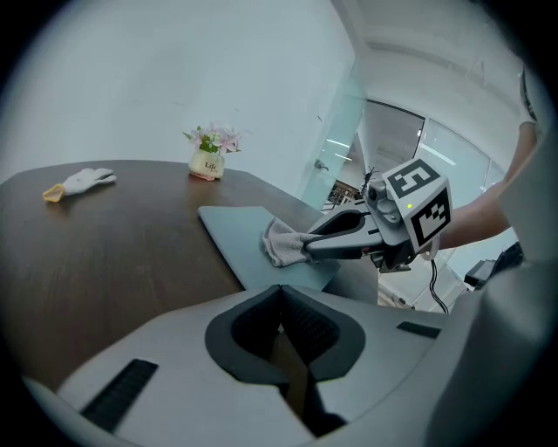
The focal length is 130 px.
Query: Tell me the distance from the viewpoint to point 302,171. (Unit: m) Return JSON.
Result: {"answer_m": 1.246}
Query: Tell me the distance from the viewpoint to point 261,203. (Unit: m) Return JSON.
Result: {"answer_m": 0.382}
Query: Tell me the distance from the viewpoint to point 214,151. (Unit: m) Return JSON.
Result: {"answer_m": 0.363}
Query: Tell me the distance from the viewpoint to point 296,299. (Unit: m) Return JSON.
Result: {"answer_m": 0.085}
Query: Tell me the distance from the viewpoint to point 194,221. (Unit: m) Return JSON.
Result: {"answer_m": 0.200}
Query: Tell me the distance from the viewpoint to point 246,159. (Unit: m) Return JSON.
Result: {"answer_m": 0.749}
